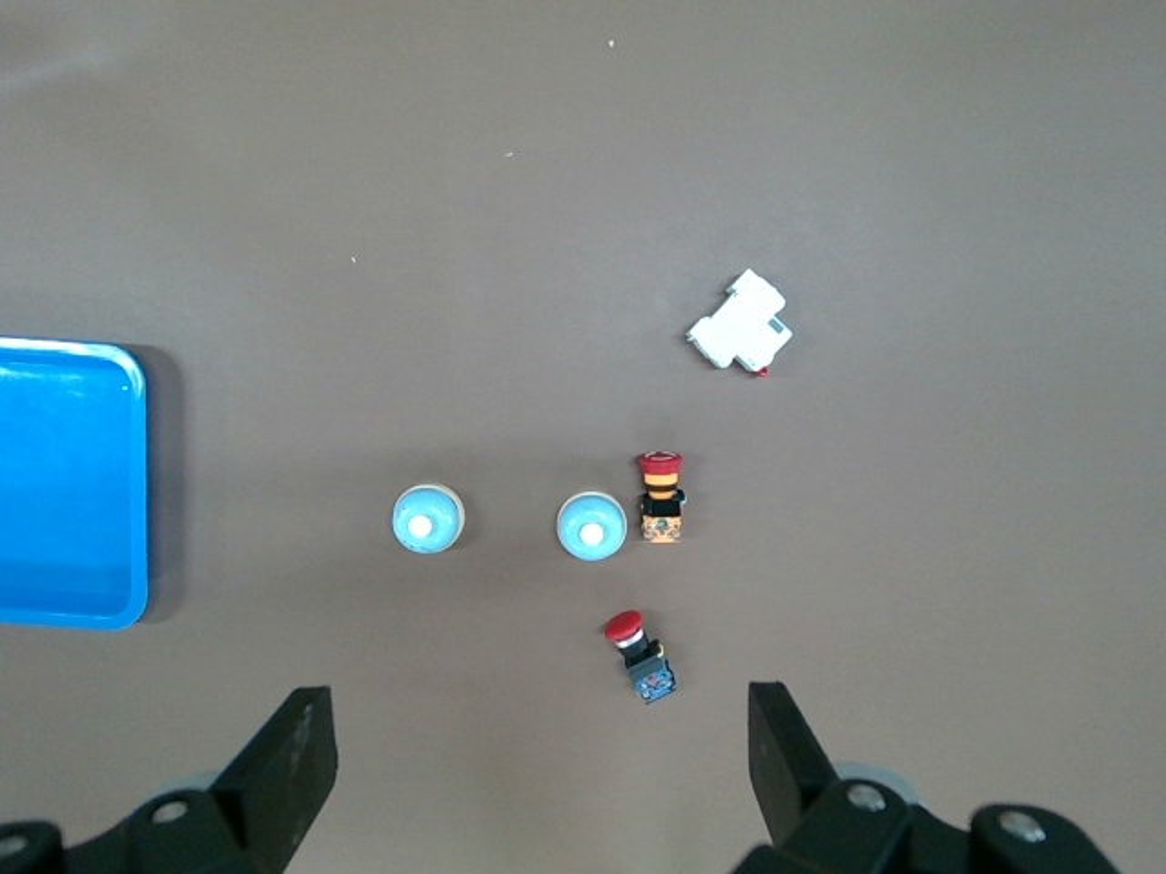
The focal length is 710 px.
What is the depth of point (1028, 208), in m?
0.607
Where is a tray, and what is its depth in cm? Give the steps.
Position in the image: (75, 569)
Edges: (73, 343), (73, 627)
Size in pixels = 627 - 343 = 284 px
True size ≈ 26.1 cm
Depth = focal length * true size / size in pixels = 710 * 26.1 / 284 = 65.2 cm
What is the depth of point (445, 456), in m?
0.649
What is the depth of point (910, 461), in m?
0.637
